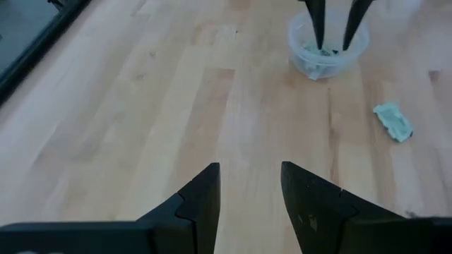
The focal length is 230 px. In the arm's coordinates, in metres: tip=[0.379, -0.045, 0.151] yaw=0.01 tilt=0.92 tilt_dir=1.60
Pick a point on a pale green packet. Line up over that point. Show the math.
Pale green packet: pixel (396, 123)
Spot straight below the gripper: (242, 226)
Offset right in the image ≈ 0.199 m
Offset up in the image ≈ 0.118 m
Image right, in the arm's axes = (cos(yaw), sin(yaw)) = (cos(0.01), sin(0.01)) = (1.000, 0.010)
Image up, in the arm's axes = (-sin(yaw), cos(yaw)) = (-0.010, 1.000)
Move = offset right × image right + offset up × image up = 0.199 × (1.000, 0.010) + 0.118 × (-0.010, 1.000) = (0.198, 0.120) m
Goal = tip + move = (0.379, -0.045) + (0.198, 0.120) = (0.577, 0.075) m
Distance to move = √(0.198² + 0.120²) = 0.232 m
Already lined up (within 0.02 m)? 0.232 ≥ 0.02, so no
